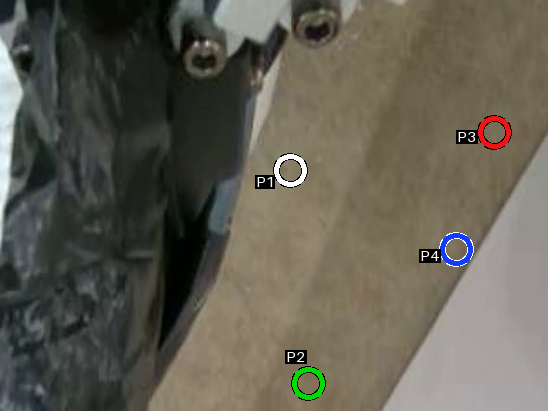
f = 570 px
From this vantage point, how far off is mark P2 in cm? 74.5
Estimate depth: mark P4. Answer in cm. 62.7
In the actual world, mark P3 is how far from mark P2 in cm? 33.3
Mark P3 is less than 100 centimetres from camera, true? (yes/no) Yes.
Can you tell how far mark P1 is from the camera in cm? 61.7
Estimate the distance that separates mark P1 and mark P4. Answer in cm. 18.6
